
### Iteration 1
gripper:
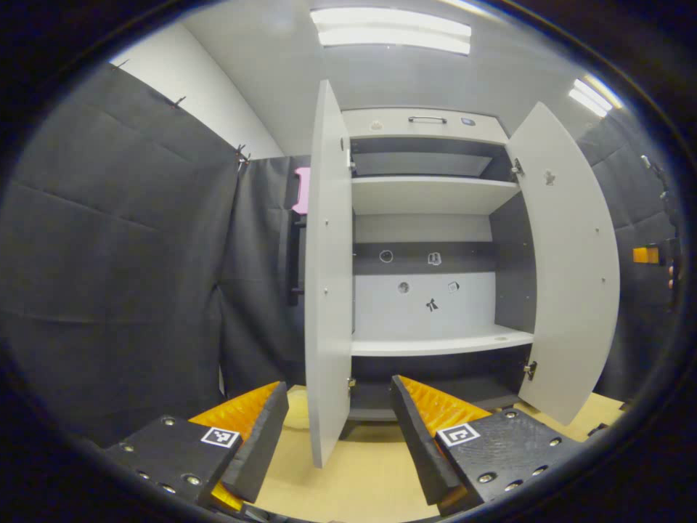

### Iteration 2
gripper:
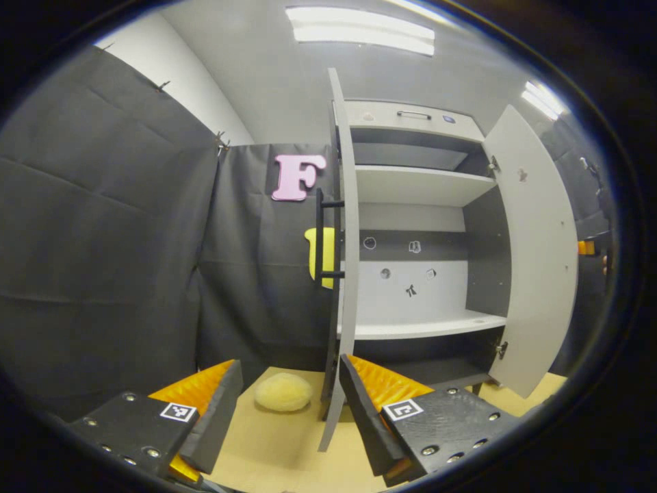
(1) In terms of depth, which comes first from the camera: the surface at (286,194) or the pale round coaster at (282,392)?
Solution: It looks like the pale round coaster at (282,392) is nearer.
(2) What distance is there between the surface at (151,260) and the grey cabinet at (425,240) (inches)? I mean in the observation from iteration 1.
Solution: Estimated: 40.5 in.
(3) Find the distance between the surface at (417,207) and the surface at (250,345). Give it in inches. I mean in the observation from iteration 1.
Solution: The distance is about 38.8 in.
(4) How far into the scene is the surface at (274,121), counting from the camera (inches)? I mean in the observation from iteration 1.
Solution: 90.3 in.
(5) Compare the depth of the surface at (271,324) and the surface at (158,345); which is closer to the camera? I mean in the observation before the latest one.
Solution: It looks like the surface at (158,345) is nearer.
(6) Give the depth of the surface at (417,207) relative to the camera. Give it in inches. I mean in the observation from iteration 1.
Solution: Somewhere near 29.7 in.
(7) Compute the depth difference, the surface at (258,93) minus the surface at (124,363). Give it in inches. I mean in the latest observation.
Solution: By about 57.5 in.
